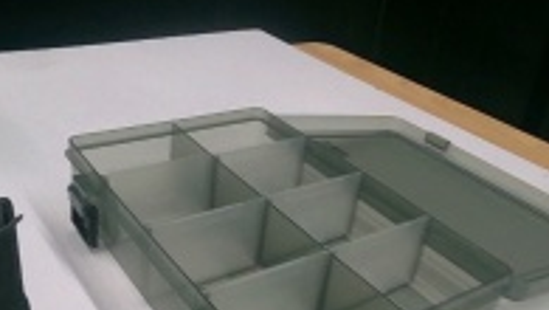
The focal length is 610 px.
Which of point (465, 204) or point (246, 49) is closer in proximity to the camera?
point (465, 204)

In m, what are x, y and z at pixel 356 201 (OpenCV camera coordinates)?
(0.045, 0.026, 0.339)

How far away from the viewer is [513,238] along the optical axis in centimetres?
36.6

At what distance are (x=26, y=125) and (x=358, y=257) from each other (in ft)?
0.89

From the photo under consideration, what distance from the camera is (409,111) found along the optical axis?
0.55 m

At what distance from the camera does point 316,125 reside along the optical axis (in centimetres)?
44.3

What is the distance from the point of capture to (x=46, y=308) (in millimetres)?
269

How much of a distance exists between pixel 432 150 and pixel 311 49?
32.1 cm

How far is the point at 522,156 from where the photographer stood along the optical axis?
0.51 m

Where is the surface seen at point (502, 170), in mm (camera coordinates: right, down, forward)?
(157, 11, 429)

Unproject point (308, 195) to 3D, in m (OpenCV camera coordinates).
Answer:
(0.017, 0.021, 0.315)

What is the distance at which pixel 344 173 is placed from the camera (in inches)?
13.66

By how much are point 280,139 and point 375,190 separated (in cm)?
8.3

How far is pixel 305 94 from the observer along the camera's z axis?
1.829 ft

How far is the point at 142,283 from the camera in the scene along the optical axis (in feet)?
0.91

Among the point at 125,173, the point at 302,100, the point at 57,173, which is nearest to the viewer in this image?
the point at 125,173

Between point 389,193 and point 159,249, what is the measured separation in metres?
0.13

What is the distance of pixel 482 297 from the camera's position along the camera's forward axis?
25.5 centimetres

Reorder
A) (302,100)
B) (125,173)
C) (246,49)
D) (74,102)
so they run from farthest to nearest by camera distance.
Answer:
(246,49) → (302,100) → (74,102) → (125,173)

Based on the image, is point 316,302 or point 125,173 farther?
point 125,173

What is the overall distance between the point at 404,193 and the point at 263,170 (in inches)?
3.83

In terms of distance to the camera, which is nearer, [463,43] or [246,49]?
[246,49]

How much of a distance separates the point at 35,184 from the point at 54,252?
0.07m
